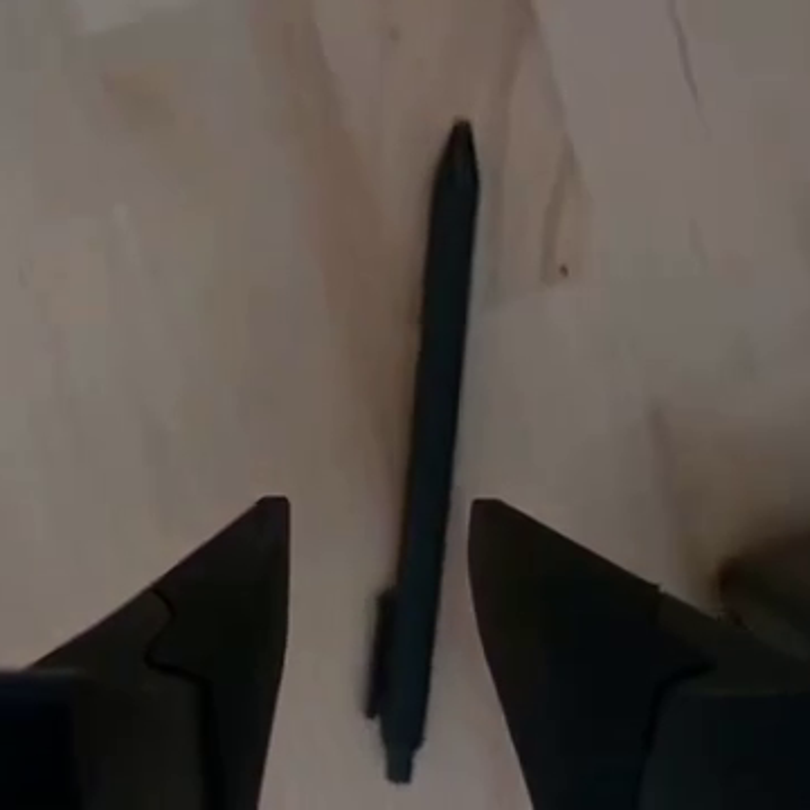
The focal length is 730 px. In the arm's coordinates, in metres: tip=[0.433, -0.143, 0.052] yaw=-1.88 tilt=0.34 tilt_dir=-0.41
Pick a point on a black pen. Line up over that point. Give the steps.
Black pen: pixel (433, 428)
Going straight down, the gripper lands at: (363, 493)
Gap right in the image ≈ 0.015 m
Gap up in the image ≈ 0.015 m
Image right, in the arm's axes = (cos(yaw), sin(yaw)) = (cos(-1.88), sin(-1.88)) = (-0.304, -0.953)
Image up, in the arm's axes = (-sin(yaw), cos(yaw)) = (0.953, -0.304)
Move = gap right × image right + gap up × image up = 0.015 × (-0.304, -0.953) + 0.015 × (0.953, -0.304) = (0.010, -0.019) m
New position = tip + move = (0.433, -0.143) + (0.010, -0.019) = (0.443, -0.162) m
Distance to move = √(0.010² + (-0.019)²) = 0.021 m
Lined up to begin with (within 0.02 m)? 0.021 ≥ 0.02, so no
